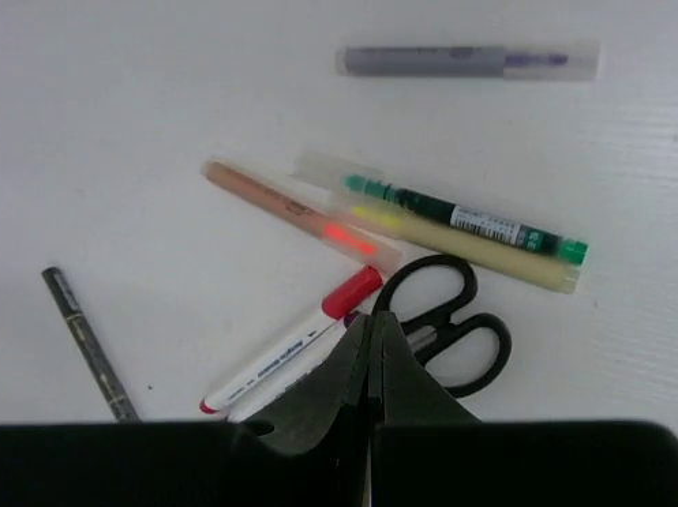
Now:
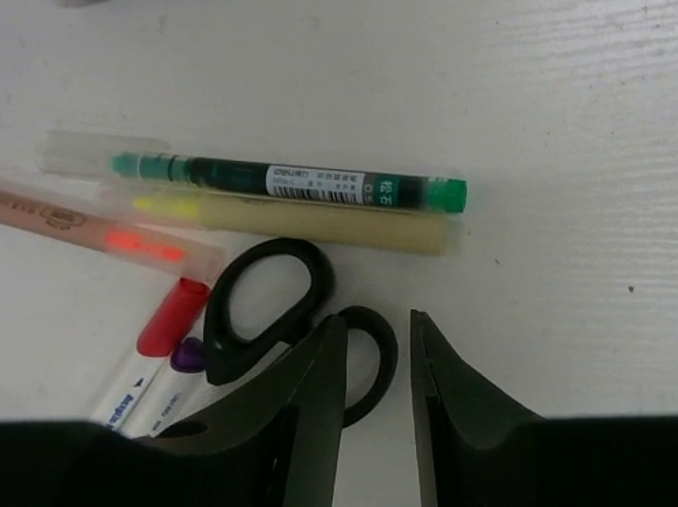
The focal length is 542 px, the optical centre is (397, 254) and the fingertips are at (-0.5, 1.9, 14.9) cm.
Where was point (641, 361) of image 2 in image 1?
out of view
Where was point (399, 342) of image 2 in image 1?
[512, 344]
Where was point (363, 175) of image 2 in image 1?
[519, 225]
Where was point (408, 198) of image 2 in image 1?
[547, 247]
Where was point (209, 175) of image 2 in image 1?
[412, 202]
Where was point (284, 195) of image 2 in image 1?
[461, 227]
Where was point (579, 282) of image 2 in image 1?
[650, 331]
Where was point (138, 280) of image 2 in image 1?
[333, 261]
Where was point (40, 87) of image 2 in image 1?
[307, 121]
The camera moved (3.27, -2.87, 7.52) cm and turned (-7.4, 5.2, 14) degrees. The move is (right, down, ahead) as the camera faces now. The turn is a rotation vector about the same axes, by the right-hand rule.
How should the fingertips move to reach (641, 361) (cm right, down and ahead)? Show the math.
Match in image 1: out of view, so can't triangulate
Depth ≈ 15.3 cm
Right of the camera = (x − centre x) × depth / focal length = (641 − 397) × 15.3 / 542 = 6.9 cm
Down from the camera = (y − centre y) × depth / focal length = (361 − 254) × 15.3 / 542 = 3.0 cm
From the fingertips = (right, down, depth) − fingertips = (6.9, 3.0, 15.3) − (-0.5, 1.9, 14.9) = (7.4, 1.1, 0.4) cm
Between the fingers? no
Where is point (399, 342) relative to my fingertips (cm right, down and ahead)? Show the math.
Match in image 1: (512, 344)
Lens distortion: small
With the camera's turn undone = (512, 344) rotated by (7.4, -5.2, -14) degrees = (470, 249)
Disparity in y = 249 − 342 = -93 px
Pixels from centre = 249 − 254 = -5 px
Depth = (focal length × move down − pixels from centre × move ahead) / disparity = (542 × (-2.87) − (-5) × 7.52) / (-93) = (-1555.54 − (-37.6)) / (-93) = -1517.94 / (-93) = 16.3 cm
Right of the camera = (x − centre x) × depth / focal length = (399 − 397) × 16.3 / 542 = 0.1 cm
Down from the camera = (y − centre y) × depth / focal length = (342 − 254) × 16.3 / 542 = 2.6 cm
From the fingertips = (right, down, depth) − fingertips = (0.1, 2.6, 16.3) − (-0.5, 1.9, 14.9) = (0.6, 0.7, 1.4) cm
Between the fingers? maybe
